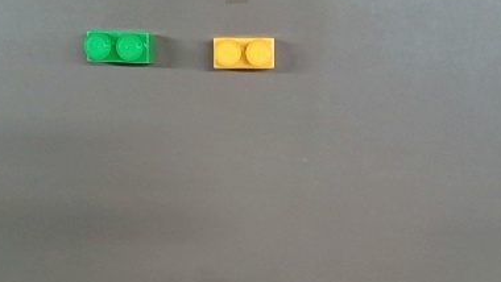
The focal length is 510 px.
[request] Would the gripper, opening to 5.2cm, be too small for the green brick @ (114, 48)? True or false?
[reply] false
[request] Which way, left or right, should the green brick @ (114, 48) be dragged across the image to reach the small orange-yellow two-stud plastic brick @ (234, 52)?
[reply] right
